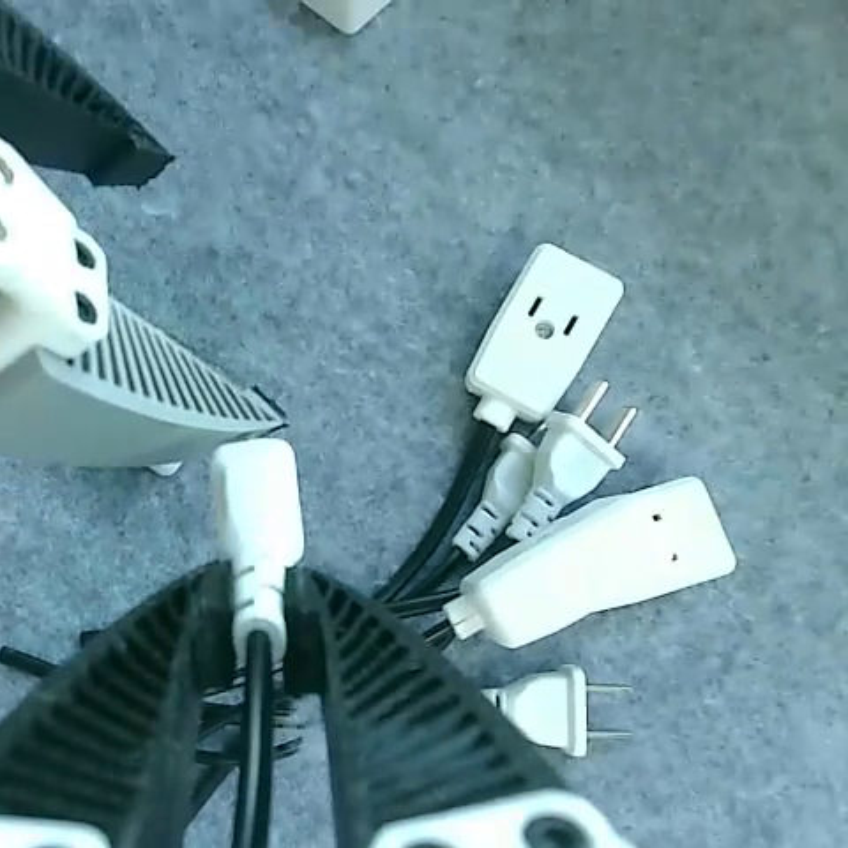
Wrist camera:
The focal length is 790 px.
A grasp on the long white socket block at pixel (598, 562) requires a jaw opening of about 0.024 m.
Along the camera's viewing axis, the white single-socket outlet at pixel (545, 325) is 0.237 m out.
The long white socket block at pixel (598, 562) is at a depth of 0.195 m.
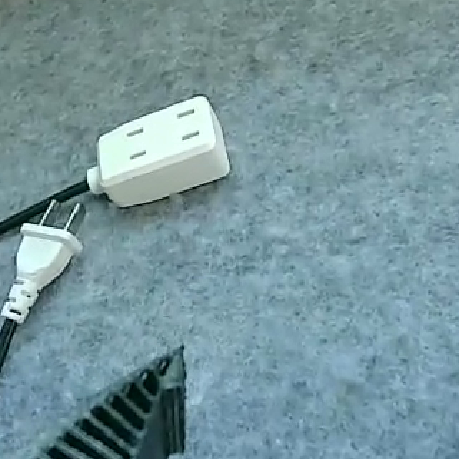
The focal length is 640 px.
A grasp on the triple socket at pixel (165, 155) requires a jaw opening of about 0.031 m.
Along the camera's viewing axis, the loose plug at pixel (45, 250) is 0.242 m out.
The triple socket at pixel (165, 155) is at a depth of 0.236 m.
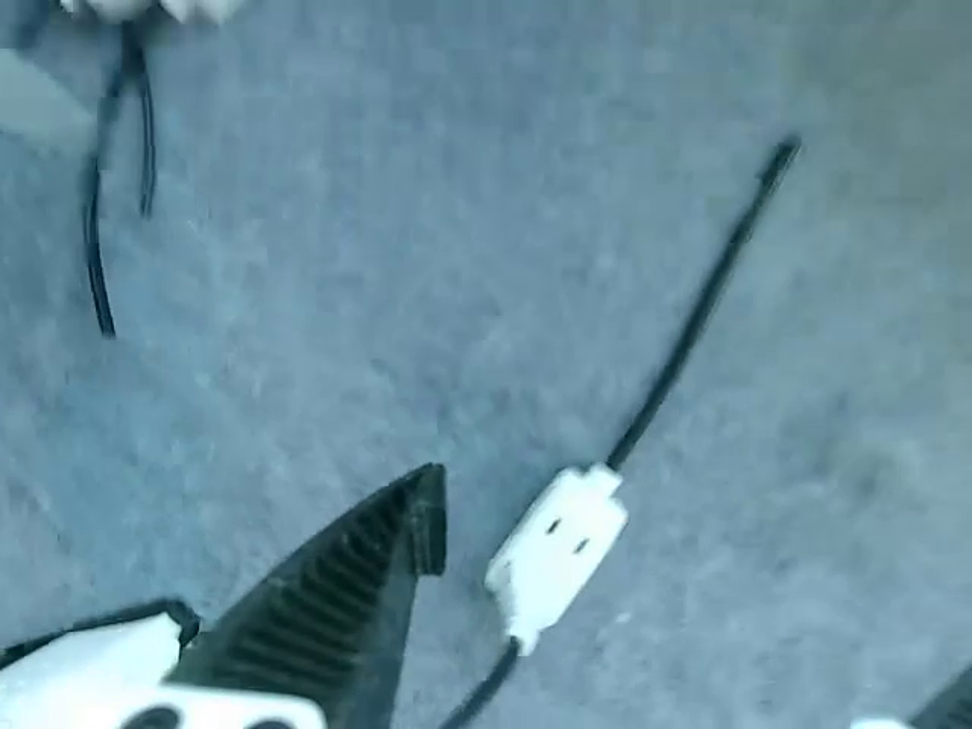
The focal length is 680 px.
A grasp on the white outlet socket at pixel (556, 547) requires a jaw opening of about 0.030 m.
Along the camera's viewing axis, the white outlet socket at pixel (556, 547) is 0.235 m out.
